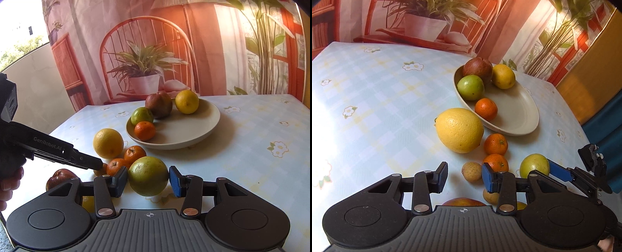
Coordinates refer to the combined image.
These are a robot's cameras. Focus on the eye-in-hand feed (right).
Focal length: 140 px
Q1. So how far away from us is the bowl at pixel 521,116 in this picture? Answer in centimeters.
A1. It's 29.3 cm away.

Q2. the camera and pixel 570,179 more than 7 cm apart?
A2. yes

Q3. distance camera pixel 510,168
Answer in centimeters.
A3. 21.6 cm, roughly.

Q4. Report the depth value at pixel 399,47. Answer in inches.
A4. The camera is 11.9 in from pixel 399,47.

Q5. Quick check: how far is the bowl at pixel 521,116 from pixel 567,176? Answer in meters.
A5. Straight line: 0.161 m.

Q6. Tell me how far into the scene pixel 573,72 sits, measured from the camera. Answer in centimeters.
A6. Looks like 55.9 cm.

